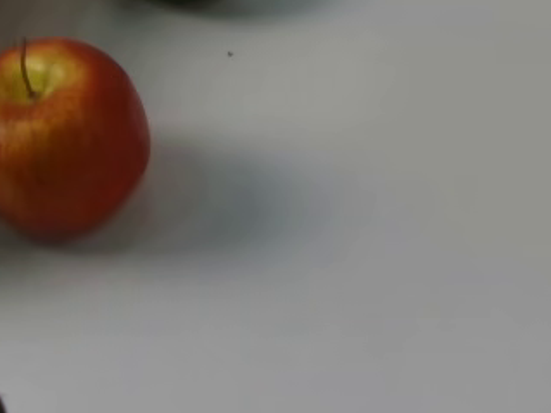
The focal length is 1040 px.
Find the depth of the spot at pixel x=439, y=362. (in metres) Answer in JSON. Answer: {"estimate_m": 0.422}
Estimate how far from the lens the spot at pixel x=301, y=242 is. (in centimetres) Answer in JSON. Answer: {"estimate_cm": 46.6}
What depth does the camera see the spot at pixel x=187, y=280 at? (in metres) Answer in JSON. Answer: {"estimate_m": 0.457}
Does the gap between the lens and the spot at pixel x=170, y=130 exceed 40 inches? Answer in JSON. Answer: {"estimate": false}
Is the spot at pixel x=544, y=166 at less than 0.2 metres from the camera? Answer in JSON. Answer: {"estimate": false}
